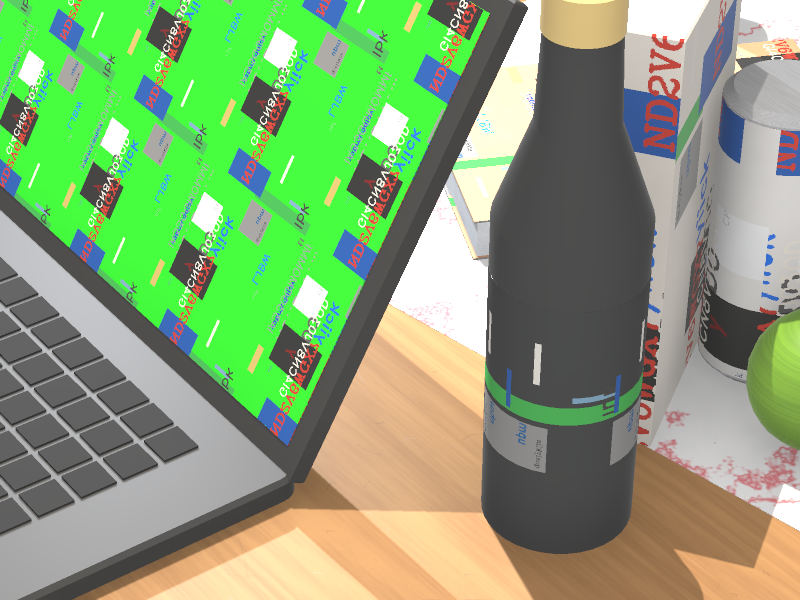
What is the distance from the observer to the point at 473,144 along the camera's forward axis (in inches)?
41.98

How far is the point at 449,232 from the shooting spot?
41.02 inches

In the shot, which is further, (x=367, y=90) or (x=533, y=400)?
(x=367, y=90)

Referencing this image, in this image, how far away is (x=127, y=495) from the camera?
2.845 feet

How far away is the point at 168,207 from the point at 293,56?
0.304 ft

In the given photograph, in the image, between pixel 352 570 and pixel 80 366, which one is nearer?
pixel 352 570

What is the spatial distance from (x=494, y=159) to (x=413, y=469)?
0.210 metres

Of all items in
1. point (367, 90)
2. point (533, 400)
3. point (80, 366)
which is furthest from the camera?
point (80, 366)

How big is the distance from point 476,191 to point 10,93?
224 mm

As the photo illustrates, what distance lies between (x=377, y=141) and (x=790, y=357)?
0.608 feet

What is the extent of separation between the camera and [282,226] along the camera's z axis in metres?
0.897

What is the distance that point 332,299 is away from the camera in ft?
2.860

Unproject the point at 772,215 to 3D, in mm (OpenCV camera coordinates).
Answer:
(150, -34, 891)

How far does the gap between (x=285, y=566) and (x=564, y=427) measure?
4.83 inches

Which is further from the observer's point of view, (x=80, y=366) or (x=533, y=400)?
(x=80, y=366)

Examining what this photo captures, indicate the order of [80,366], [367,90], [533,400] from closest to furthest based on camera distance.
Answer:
[533,400], [367,90], [80,366]

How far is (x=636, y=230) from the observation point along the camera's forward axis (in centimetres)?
78.5

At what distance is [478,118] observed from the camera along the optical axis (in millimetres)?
1086

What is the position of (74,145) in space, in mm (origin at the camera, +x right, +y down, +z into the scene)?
(-148, -70, 1001)

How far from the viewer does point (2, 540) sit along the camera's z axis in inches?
33.28

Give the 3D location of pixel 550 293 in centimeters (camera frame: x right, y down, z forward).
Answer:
(5.4, -0.2, 78.8)

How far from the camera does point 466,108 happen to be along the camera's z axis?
0.836 m
